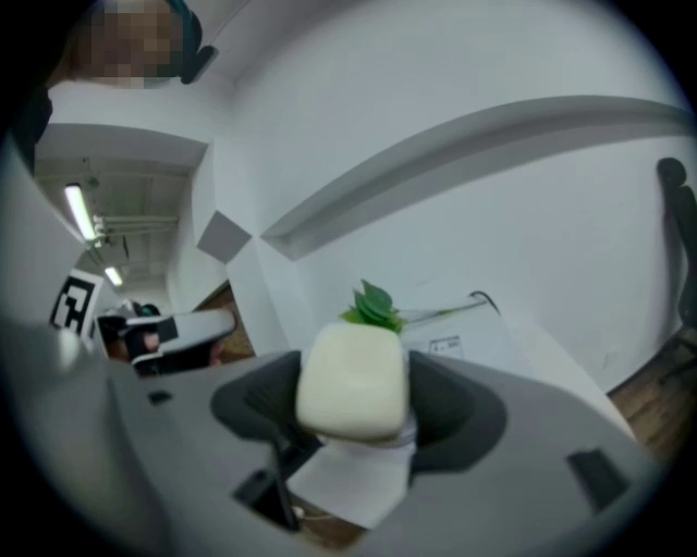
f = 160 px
- At what distance from the camera does the spot at [230, 205] appear?
(A) 614 mm
(B) 318 mm
- A
- At what distance from the camera does the plant located at [373, 304] appear?
(A) 569 mm
(B) 288 mm
- B
- At what distance from the camera does the spot at [474, 295] appear?
(A) 327 mm
(B) 841 mm
(C) 204 mm
(D) 525 mm
- A
